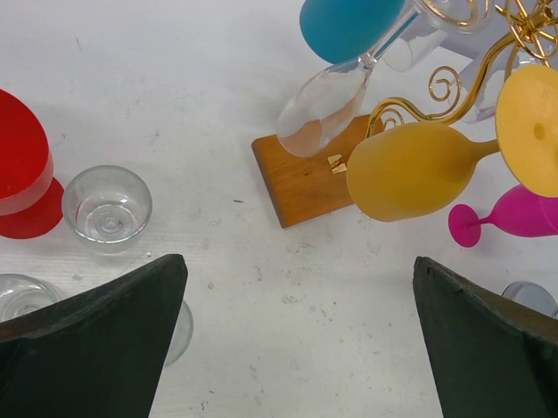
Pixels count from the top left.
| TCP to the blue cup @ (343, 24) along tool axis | 10.3 inches |
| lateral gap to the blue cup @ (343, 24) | 1.2 inches to the right |
